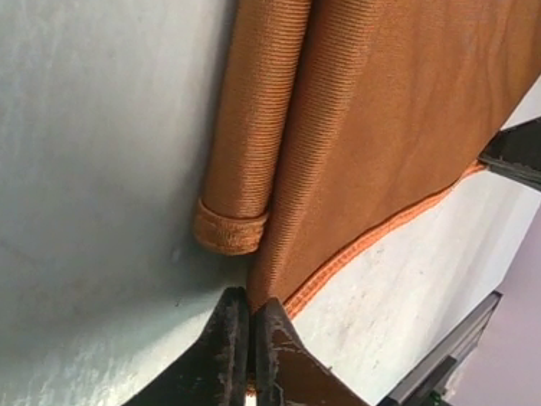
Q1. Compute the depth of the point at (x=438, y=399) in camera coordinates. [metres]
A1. 0.54 m.

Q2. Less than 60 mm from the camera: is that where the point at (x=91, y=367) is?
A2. No.

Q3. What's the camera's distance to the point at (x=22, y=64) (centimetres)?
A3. 8 cm.

